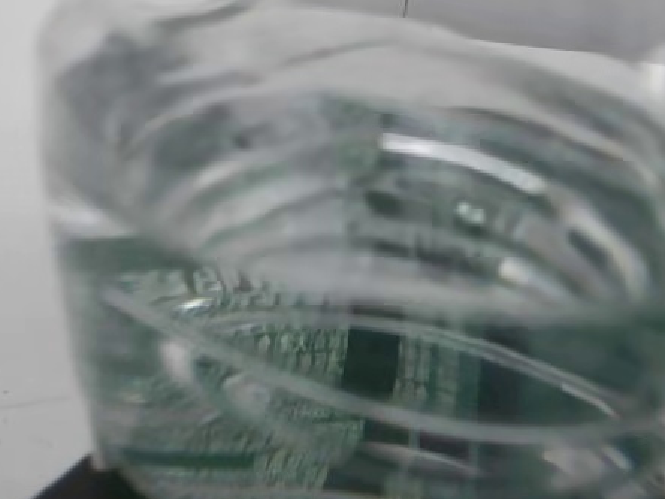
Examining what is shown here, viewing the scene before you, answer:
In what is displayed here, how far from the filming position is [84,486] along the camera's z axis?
0.088 metres

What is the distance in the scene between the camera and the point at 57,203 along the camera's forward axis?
24.9 cm

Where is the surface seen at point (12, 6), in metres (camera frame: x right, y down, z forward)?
(-0.198, -0.150, 0.462)

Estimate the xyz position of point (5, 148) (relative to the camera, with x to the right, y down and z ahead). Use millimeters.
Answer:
(-125, -39, 284)

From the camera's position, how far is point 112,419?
0.539 ft

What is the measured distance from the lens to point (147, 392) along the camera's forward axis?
17.2cm

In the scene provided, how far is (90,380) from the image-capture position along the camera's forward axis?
17.5 cm

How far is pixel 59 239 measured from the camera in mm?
229

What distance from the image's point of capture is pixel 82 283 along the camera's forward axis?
0.210m

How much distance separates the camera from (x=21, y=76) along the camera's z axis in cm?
35.6

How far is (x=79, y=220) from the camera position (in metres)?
0.241
